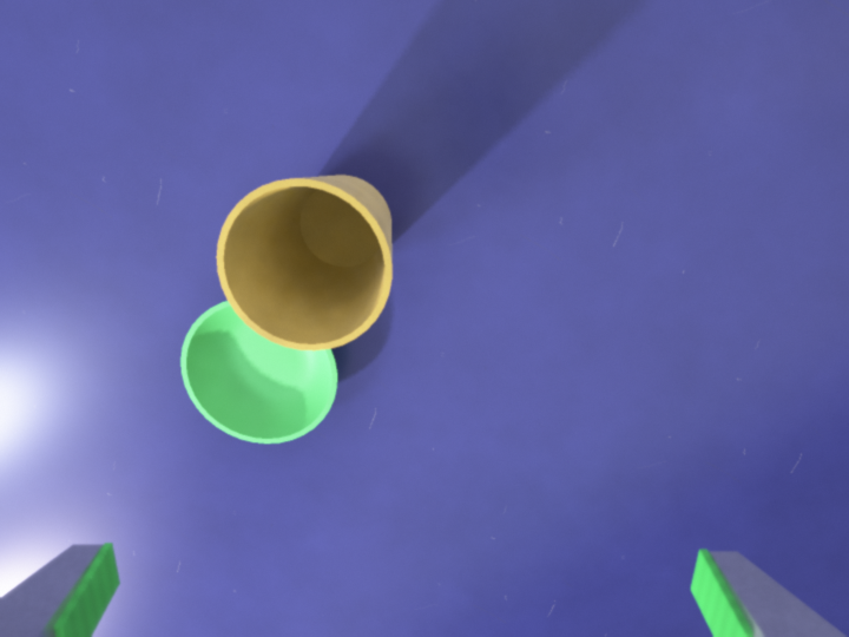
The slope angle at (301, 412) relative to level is 47°.
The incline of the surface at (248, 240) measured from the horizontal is 83°.
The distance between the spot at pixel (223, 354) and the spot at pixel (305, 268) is 8.4 cm.
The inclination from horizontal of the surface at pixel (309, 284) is 83°.
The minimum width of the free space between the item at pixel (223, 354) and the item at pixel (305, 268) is 2.1 cm.
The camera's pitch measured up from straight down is 20°.
